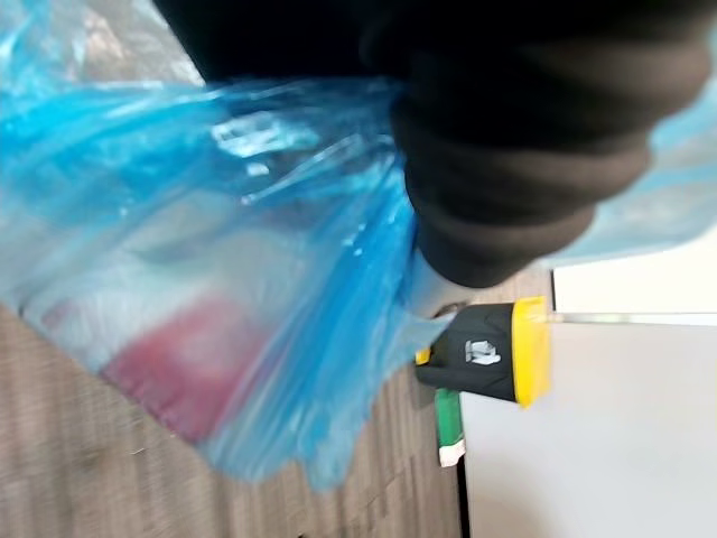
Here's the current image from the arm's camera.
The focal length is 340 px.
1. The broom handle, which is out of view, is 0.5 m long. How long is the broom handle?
The broom handle is 0.5 m long.
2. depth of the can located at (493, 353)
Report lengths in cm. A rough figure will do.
108
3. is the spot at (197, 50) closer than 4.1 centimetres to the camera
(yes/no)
No.
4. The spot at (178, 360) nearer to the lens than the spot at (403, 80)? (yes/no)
No.
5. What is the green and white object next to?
The black and yellow container
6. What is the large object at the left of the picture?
It is a translucent blue plastic bag with something red and white inside.
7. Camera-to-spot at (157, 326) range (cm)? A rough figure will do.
12
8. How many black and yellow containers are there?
One
